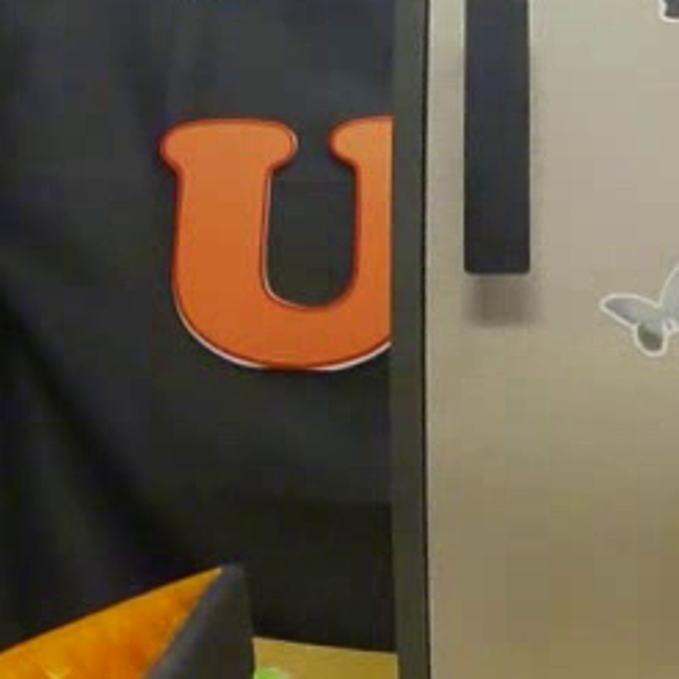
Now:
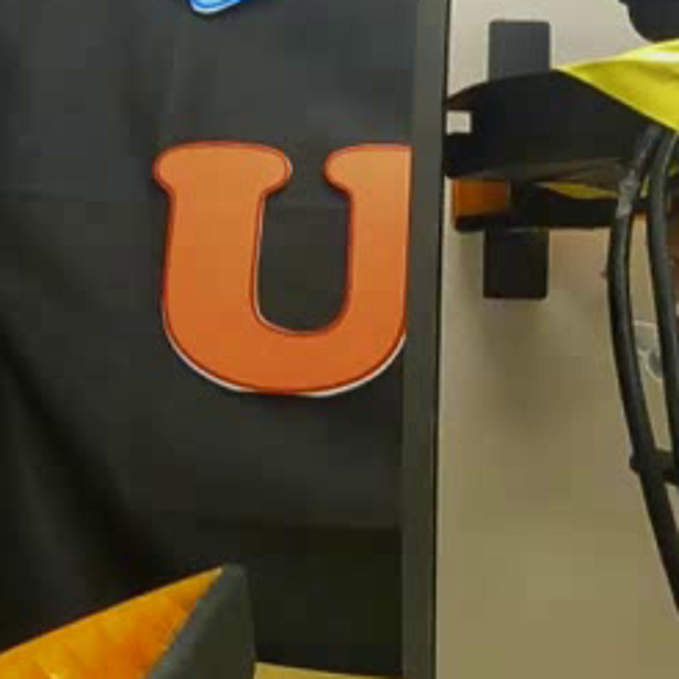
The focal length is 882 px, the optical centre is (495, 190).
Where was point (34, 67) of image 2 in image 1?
[38, 52]
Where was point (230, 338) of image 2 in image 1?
[241, 315]
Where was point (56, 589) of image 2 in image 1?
[76, 568]
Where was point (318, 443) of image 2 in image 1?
[331, 417]
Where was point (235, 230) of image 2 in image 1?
[243, 207]
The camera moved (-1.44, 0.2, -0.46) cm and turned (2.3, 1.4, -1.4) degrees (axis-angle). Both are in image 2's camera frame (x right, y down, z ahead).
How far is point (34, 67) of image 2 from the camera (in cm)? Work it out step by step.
Match in image 1: (38, 52)
Lens distortion: too large to triangulate
Depth ≈ 88.9 cm
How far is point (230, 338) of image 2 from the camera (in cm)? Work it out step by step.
Match in image 1: (241, 315)
Lens distortion: too large to triangulate
Depth ≈ 85.4 cm
